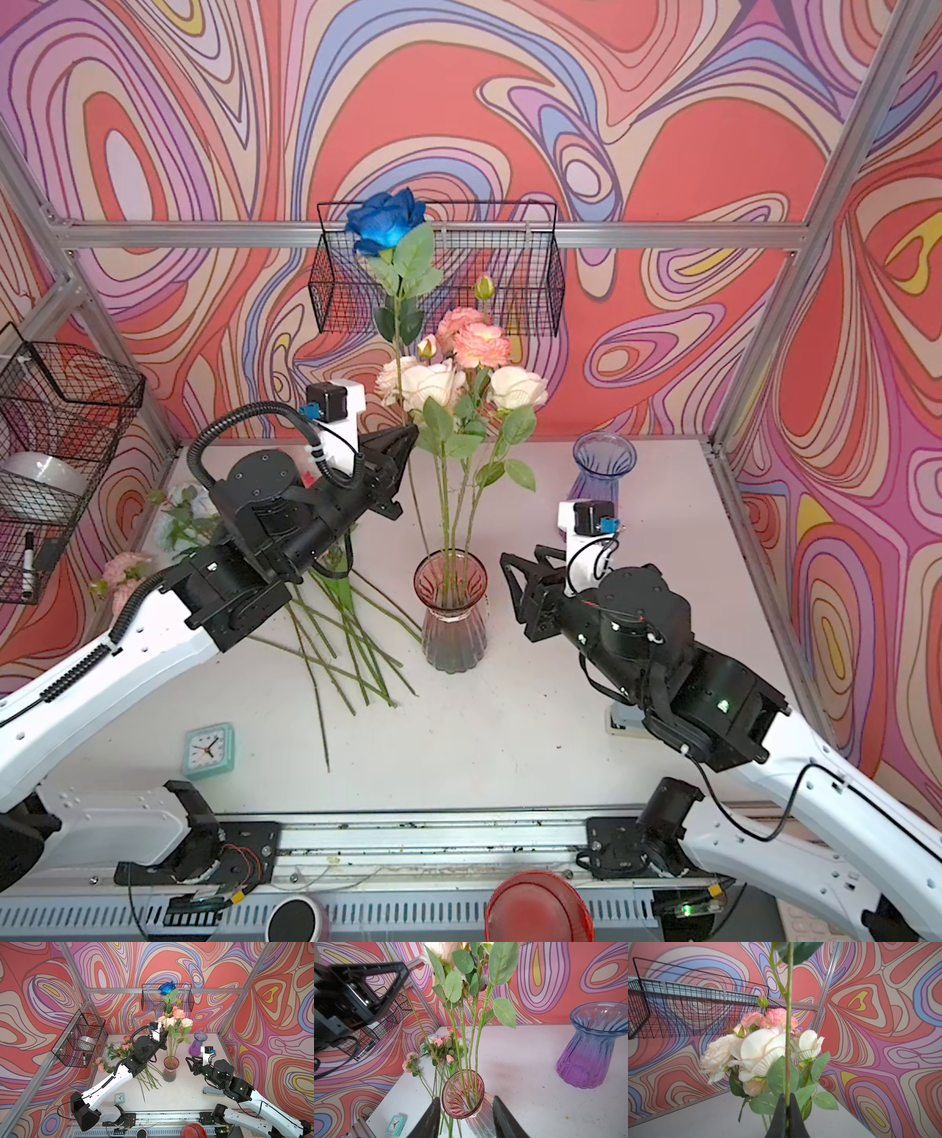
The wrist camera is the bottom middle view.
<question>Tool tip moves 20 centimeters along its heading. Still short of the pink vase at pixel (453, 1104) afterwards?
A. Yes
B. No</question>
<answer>B</answer>
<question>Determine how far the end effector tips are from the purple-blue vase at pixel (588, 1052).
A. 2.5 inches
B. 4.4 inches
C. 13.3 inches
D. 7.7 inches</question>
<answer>C</answer>
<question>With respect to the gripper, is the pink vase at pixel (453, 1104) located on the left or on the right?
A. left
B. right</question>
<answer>A</answer>
